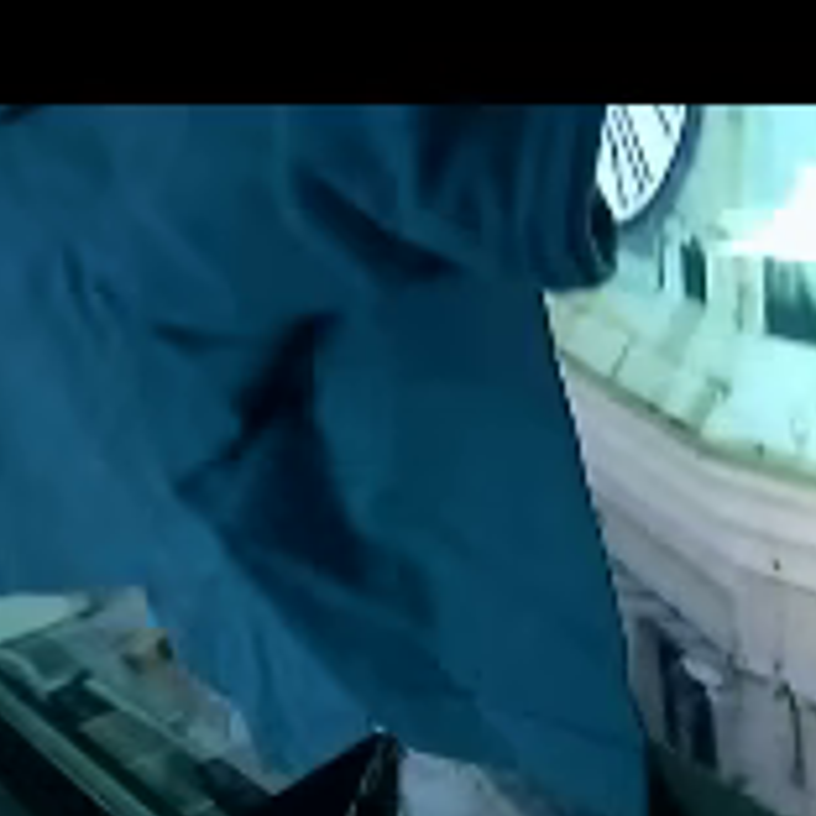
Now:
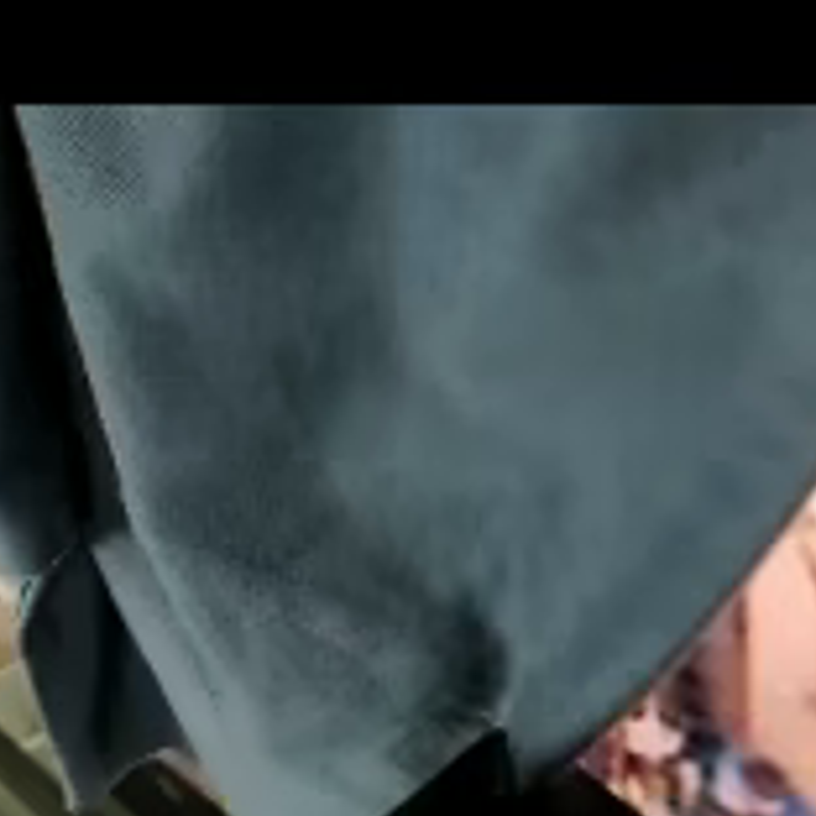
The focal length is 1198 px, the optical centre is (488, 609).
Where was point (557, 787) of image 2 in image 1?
on the gripper
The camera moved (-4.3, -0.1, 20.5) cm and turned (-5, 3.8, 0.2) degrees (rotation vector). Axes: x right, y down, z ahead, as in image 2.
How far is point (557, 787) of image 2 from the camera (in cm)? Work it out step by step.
Match in image 1: it moves with the camera, so can't triangulate
Depth ≈ 17.4 cm
